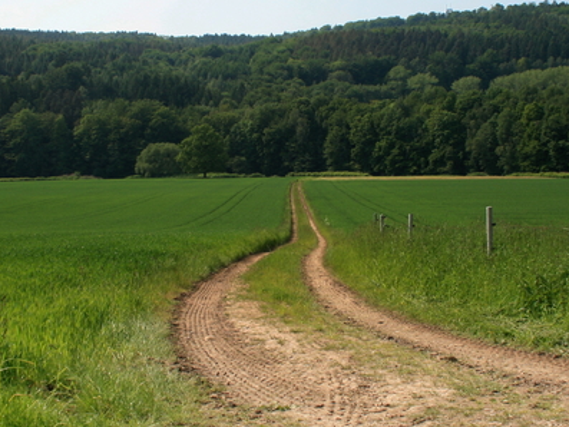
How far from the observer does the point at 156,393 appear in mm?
7098

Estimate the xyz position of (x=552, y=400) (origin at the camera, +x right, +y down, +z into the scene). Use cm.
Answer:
(251, 174, 663)

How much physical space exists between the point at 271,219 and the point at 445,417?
35073mm

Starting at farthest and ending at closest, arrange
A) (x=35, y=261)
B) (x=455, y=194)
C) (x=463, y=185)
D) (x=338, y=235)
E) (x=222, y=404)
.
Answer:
(x=463, y=185) > (x=455, y=194) > (x=338, y=235) > (x=35, y=261) > (x=222, y=404)

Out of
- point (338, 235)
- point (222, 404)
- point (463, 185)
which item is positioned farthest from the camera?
point (463, 185)

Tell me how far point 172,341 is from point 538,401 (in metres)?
5.18

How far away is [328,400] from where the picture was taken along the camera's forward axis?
22.8 ft

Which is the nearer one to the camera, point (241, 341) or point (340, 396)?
point (340, 396)

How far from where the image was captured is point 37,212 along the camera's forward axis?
51233mm

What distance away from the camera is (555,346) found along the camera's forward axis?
8.82 meters

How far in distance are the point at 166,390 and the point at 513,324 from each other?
200 inches

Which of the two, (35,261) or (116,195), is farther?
(116,195)

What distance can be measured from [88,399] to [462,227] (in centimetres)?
1420

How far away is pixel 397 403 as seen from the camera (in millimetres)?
6709

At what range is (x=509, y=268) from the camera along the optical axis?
11628 millimetres

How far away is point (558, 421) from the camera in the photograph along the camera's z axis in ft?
19.6

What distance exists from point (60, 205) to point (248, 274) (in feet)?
140

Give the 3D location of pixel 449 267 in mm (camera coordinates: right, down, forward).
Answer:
(3096, 993, 13114)

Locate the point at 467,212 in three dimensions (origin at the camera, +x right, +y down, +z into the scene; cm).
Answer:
(1119, -7, 4226)

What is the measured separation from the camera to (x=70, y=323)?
9670 mm

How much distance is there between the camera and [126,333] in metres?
9.79

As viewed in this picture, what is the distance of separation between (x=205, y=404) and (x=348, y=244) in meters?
14.3
